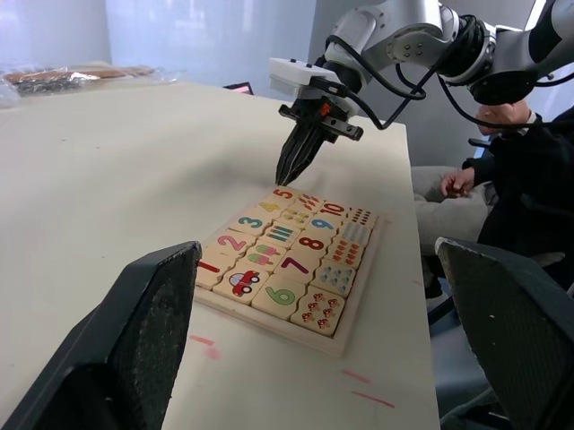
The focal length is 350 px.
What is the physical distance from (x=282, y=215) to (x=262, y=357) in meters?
0.163

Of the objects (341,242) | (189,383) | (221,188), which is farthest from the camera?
(221,188)

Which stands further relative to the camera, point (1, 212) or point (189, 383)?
point (1, 212)

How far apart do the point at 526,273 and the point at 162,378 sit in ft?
0.258

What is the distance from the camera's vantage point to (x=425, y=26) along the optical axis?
1.163 feet

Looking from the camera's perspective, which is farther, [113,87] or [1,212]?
[113,87]

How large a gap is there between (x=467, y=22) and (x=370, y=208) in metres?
0.227

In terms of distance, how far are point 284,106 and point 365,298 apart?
226 millimetres

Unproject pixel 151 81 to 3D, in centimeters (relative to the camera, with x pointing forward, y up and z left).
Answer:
(77.4, 29.6, 30.1)

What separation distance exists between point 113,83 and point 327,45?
0.522m

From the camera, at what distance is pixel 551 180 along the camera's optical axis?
843mm

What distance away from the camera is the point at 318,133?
0.376 meters

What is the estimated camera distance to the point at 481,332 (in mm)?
80

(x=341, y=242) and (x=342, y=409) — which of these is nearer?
(x=342, y=409)

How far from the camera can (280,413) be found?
0.171m

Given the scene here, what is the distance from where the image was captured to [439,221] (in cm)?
100.1

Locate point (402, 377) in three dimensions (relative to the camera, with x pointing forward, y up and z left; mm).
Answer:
(201, -93, -66)

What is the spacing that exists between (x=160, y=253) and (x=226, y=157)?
1.261 feet

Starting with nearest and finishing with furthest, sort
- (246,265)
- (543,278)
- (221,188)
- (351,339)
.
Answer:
(543,278) < (351,339) < (246,265) < (221,188)

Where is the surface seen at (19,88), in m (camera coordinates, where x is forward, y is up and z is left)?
(0.568, 0.208, 0.438)

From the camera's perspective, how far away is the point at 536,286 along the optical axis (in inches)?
2.69

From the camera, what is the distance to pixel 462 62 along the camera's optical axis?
0.394 m

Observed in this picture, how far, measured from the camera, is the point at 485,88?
40.6 centimetres
